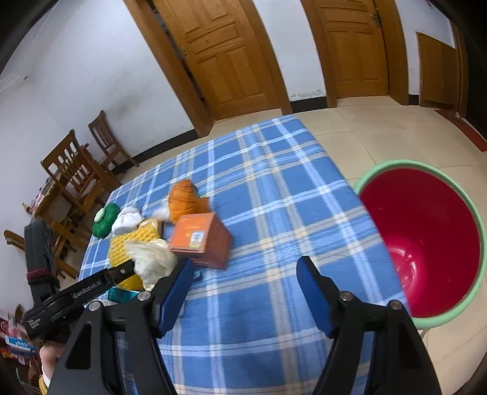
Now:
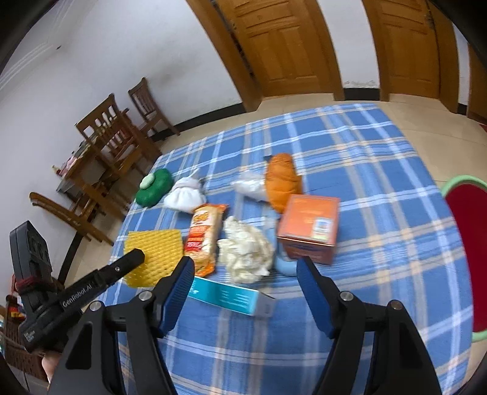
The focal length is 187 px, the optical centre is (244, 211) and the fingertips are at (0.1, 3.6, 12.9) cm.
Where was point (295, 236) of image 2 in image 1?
[178, 248]
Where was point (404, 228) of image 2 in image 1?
[299, 227]
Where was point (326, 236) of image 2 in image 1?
[199, 245]
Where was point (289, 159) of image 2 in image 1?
[188, 184]
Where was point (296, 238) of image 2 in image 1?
[179, 249]
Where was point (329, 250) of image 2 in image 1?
[214, 256]
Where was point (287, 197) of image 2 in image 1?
[179, 217]
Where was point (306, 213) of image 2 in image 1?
[187, 228]
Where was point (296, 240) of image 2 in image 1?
[181, 251]
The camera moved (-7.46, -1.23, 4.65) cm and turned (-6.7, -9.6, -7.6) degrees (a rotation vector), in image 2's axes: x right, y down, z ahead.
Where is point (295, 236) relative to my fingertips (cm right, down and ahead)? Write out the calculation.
Match in image 1: (178, 248)
Lens distortion: too large to triangulate
Depth by eye: about 13.6 cm
Right of the camera = (x - centre x) * depth / focal length = (295 - 244) * 13.6 / 187 = 3.7 cm
Down from the camera = (y - centre y) * depth / focal length = (236 - 211) * 13.6 / 187 = 1.8 cm
From the fingertips = (right, down, depth) - fingertips = (3.7, 1.8, 13.6) - (0.1, 3.6, 12.9) = (3.6, -1.8, 0.7) cm
Between the fingers? maybe
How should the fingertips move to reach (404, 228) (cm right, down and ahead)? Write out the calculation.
Match in image 1: (299, 227)
Lens distortion: too large to triangulate
Depth by eye: about 13.8 cm
Right of the camera: about 16.4 cm
Down from the camera: about 1.8 cm
From the fingertips = (right, down, depth) - fingertips = (16.4, 1.8, 13.8) - (0.1, 3.6, 12.9) = (16.3, -1.8, 0.9) cm
Between the fingers? no
